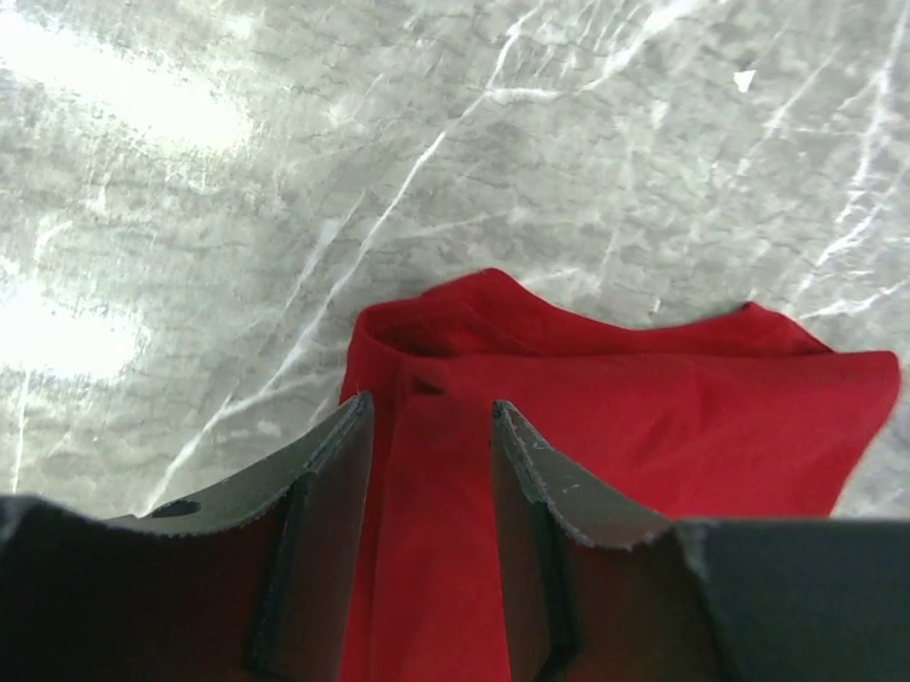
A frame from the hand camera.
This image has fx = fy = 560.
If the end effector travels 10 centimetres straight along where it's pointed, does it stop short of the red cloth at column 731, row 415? nope
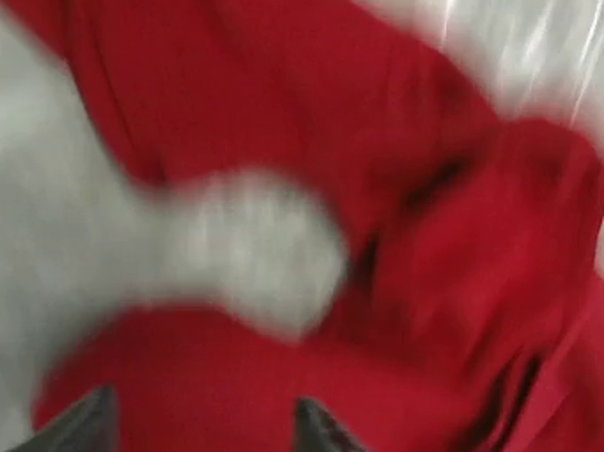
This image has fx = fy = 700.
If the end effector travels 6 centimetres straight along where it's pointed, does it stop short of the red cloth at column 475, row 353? yep
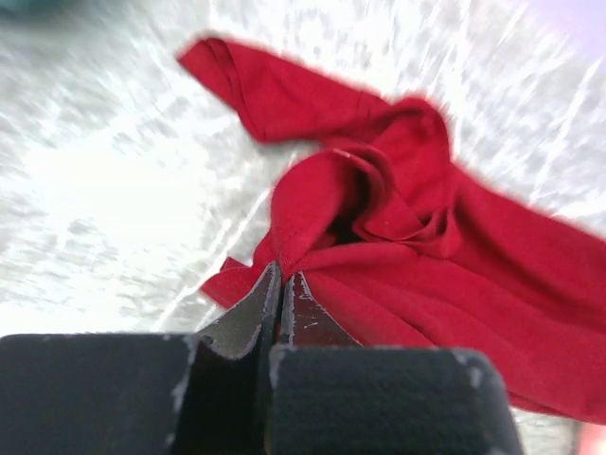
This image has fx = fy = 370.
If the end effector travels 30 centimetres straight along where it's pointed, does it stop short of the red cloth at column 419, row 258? nope
